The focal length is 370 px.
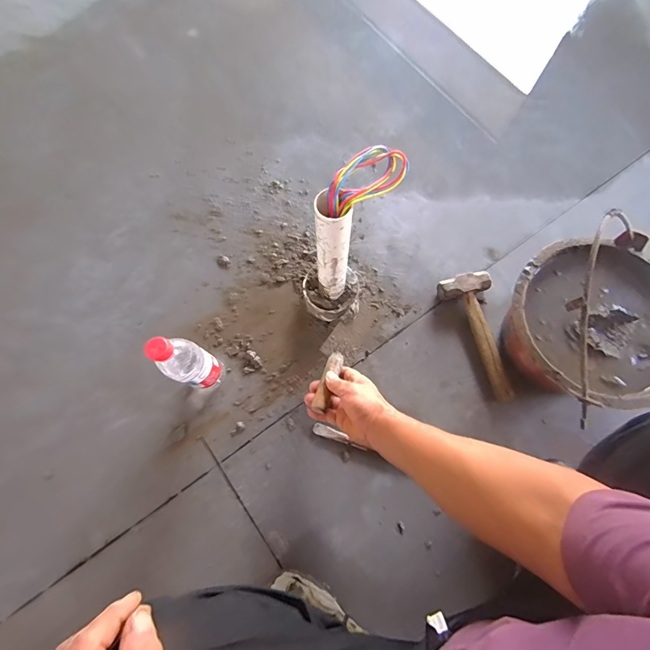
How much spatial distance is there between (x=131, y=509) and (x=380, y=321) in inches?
22.25

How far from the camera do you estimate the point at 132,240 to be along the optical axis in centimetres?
79.6

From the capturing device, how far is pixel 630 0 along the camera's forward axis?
96.6 centimetres

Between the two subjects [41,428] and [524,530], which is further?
[41,428]

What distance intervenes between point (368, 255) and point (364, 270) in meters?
0.04

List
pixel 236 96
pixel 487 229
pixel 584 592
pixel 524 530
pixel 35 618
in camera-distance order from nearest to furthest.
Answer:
pixel 584 592 → pixel 524 530 → pixel 35 618 → pixel 487 229 → pixel 236 96

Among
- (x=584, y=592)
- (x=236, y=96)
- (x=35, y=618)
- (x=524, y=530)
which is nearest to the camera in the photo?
(x=584, y=592)

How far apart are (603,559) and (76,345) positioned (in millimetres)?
839

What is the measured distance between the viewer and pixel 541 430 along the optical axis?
2.204ft

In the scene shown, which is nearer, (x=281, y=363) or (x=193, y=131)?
(x=281, y=363)

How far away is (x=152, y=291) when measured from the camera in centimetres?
76.8

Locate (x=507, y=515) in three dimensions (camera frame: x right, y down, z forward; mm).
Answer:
(167, 175, 339)

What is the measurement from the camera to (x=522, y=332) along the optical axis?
58.4 cm

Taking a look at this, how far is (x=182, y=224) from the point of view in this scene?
81.1cm

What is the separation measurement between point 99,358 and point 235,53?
82.9 centimetres

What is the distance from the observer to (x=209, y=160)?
0.85 m

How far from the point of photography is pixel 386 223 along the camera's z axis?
0.81 meters

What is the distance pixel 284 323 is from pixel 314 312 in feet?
0.22

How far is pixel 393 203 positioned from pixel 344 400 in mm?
496

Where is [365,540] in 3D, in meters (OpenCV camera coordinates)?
(0.068, 0.362, 0.621)

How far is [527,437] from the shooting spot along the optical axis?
67.0 centimetres

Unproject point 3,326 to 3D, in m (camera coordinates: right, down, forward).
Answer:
(-0.646, 0.003, 0.742)

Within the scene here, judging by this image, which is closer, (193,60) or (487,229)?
(487,229)
